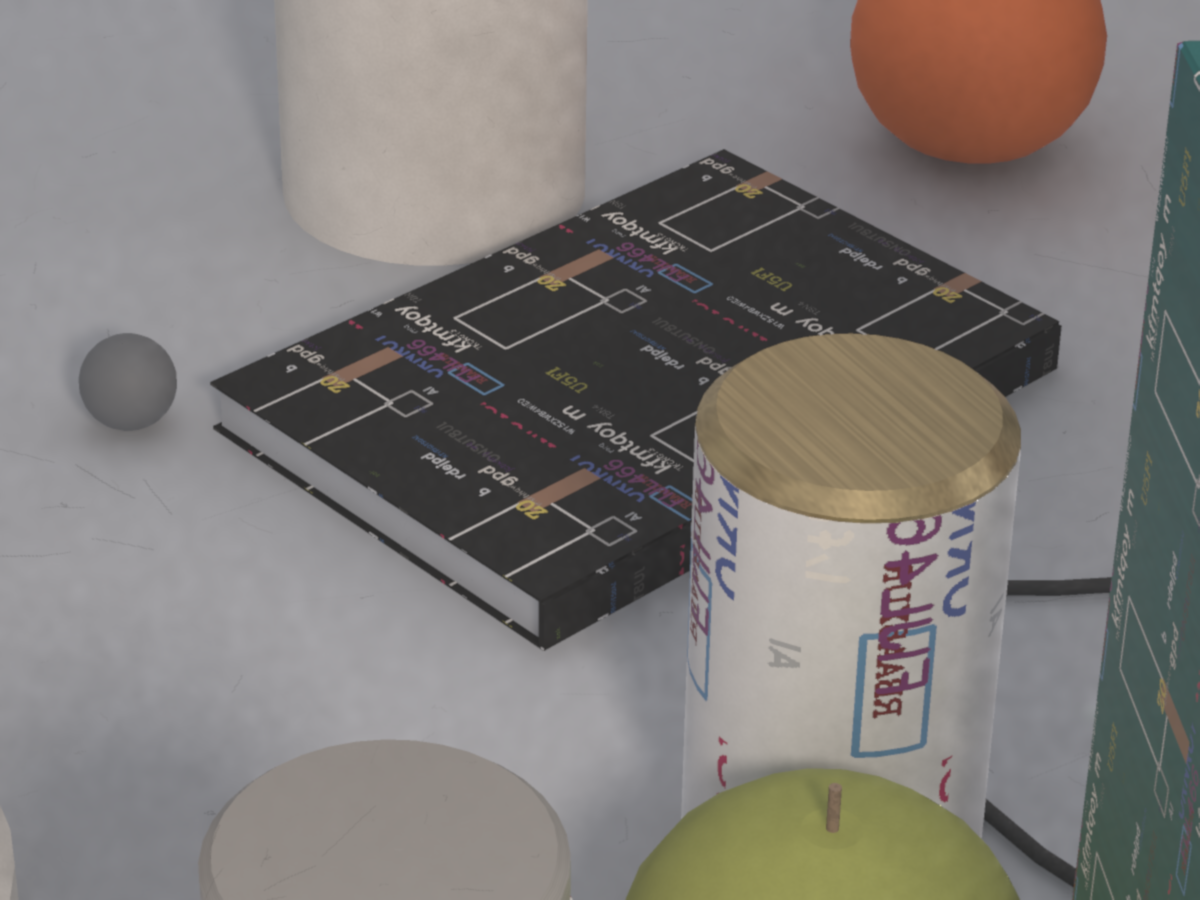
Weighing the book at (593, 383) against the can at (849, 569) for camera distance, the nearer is the can.
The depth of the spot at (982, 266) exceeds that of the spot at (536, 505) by 129 millimeters.
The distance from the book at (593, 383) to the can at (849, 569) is 232 millimeters.
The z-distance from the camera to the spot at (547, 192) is 966 millimeters.
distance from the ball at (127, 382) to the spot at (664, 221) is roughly 170 millimeters
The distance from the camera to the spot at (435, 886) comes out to 510 millimeters.
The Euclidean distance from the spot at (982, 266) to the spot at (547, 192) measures 127 millimeters.
